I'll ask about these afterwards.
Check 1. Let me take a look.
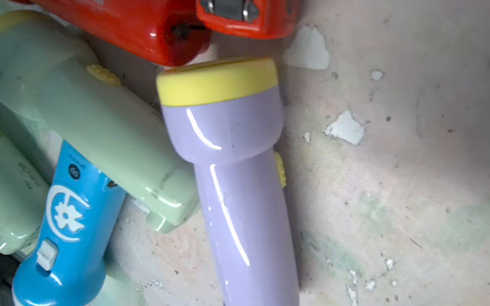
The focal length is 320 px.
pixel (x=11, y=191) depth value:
0.240 m.
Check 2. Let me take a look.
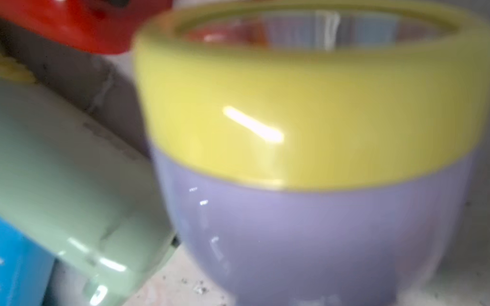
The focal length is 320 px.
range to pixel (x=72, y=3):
0.074 m.
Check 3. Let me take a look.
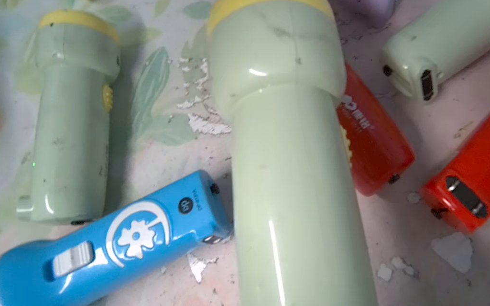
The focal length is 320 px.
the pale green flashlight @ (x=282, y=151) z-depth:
0.088 m.
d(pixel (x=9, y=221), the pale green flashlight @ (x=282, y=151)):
0.235 m.
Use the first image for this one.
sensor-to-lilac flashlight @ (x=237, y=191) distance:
0.132 m.
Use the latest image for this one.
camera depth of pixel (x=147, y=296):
0.204 m.
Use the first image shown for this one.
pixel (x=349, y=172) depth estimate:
0.141 m.
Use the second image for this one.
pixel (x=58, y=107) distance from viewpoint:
0.117 m.
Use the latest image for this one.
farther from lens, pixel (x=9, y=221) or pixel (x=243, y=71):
Pixel (x=9, y=221).
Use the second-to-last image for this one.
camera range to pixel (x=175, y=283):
0.150 m.
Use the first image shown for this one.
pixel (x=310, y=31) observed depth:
0.132 m.
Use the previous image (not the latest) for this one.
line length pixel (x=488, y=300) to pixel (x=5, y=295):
0.179 m.
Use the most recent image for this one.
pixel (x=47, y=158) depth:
0.206 m.
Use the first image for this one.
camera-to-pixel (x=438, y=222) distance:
0.126 m.
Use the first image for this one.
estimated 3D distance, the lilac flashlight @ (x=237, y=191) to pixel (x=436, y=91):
0.086 m.
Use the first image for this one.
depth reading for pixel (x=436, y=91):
0.112 m.
